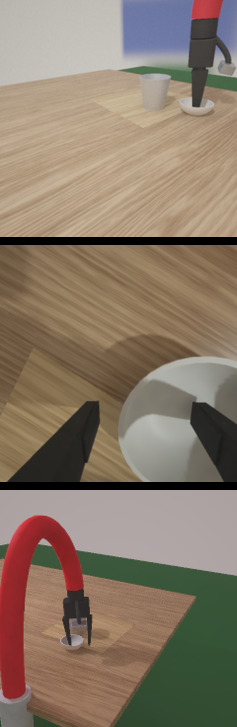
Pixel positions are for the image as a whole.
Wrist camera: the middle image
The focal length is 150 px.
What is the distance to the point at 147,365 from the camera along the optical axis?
10.9cm

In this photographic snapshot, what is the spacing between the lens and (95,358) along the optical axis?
0.375 ft

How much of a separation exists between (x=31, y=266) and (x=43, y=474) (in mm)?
121

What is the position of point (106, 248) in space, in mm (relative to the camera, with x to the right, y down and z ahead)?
(-7, -73, 97)

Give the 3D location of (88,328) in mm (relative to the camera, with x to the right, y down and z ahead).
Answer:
(-21, -25, 110)

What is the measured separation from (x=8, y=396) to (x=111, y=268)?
0.423ft

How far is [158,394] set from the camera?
10.7cm

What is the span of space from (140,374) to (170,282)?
6.3cm

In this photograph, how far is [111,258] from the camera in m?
0.098

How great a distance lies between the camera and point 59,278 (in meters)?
0.106

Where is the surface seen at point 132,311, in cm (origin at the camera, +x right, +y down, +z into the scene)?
(1.0, -3.5, 10.3)

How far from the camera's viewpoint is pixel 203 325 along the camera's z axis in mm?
97

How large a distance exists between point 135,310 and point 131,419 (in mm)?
72

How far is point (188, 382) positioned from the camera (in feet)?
0.335

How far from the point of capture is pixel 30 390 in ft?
0.420

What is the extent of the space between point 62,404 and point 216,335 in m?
0.124

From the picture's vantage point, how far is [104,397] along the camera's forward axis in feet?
0.390
